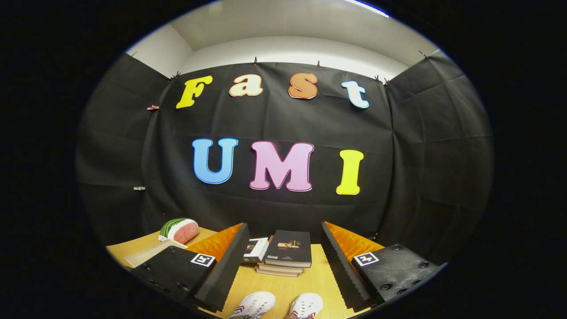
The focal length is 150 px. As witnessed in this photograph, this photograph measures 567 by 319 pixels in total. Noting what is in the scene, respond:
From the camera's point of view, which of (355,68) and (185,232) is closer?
(185,232)

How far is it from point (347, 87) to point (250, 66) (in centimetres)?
79.4

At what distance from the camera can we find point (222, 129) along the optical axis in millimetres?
847

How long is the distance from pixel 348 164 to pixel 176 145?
120.4 centimetres

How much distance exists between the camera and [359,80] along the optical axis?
0.907 meters

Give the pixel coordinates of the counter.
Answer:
(310, 279)

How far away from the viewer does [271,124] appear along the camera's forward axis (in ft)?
2.814

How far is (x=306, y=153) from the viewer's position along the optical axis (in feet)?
2.797

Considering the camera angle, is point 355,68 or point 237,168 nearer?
point 237,168

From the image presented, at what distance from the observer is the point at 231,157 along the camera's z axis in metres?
0.840

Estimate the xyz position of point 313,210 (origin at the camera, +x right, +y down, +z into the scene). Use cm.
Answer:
(16.2, 31.3, 83.2)

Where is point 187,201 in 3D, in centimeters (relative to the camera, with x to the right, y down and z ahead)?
(-66.8, 27.8, 78.2)

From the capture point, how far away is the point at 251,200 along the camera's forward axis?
2.716ft

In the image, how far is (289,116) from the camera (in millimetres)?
864

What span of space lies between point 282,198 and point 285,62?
3.837ft

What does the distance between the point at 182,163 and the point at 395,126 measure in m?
1.606

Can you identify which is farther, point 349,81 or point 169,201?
point 349,81

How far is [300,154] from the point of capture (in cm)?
85.2
